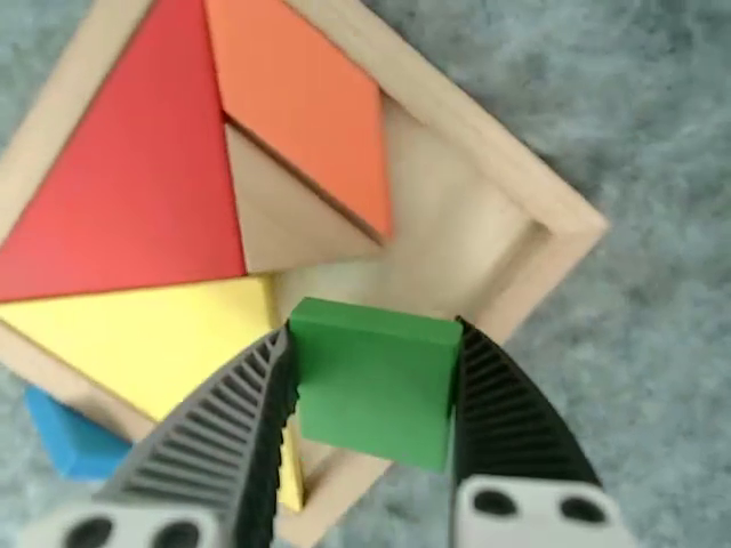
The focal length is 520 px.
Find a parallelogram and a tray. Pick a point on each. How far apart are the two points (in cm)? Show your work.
Parallelogram: pixel (303, 103), depth ≈ 11.0 cm
Tray: pixel (537, 218), depth ≈ 11.4 cm
Gap across the image ≈ 5.6 cm
Depth gap = 11.4 − 11.0 = 0.4 cm
Straight-line distance = √(gap across the image² + depth gap²) = √(5.6² + 0.4²) = 5.6 cm
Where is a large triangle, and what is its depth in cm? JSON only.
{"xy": [138, 194], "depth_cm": 11.4}
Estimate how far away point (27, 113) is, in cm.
11.8
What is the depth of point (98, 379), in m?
0.13
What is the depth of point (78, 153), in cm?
11.2
